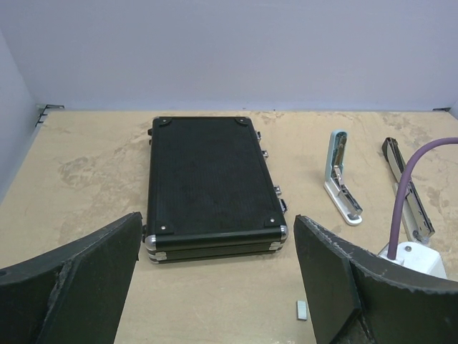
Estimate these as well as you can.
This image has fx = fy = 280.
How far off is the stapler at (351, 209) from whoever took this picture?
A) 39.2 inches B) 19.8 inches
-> B
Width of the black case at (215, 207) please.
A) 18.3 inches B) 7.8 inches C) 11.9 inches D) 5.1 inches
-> B
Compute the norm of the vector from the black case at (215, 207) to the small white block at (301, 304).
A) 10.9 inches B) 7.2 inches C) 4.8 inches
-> B
